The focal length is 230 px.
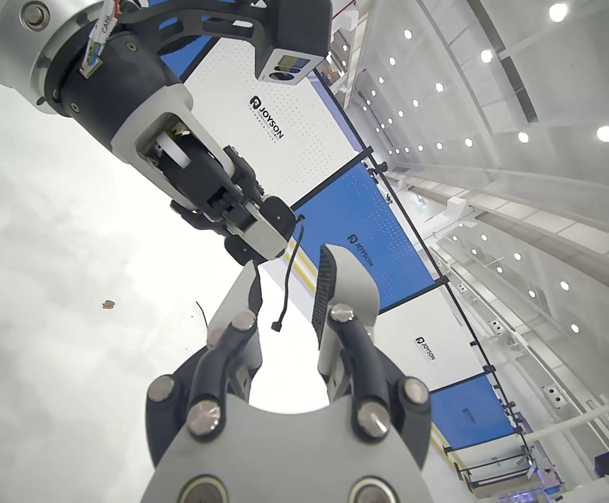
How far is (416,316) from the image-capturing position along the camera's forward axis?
2559 mm

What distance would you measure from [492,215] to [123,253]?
6.409 metres

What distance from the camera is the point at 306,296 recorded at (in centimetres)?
229.7

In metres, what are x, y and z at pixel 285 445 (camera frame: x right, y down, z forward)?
(-0.002, 0.046, 0.055)

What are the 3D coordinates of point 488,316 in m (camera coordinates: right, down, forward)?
(4.397, 1.395, 4.952)

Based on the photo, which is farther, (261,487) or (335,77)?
(335,77)

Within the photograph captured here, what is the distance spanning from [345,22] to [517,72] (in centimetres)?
316.2

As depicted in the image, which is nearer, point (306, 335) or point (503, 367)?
point (306, 335)

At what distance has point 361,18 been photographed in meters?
4.269

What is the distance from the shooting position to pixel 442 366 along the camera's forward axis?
8.828 ft

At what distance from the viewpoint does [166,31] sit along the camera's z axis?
0.403 ft

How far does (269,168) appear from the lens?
2.008 metres

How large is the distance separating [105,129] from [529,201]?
568.2 cm

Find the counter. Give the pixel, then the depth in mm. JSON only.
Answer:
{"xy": [71, 237], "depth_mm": 287}

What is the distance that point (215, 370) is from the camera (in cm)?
6.9

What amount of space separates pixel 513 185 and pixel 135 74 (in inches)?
238.32

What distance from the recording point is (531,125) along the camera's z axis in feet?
11.265

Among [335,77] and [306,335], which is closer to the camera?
[306,335]

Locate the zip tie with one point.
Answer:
[285,295]
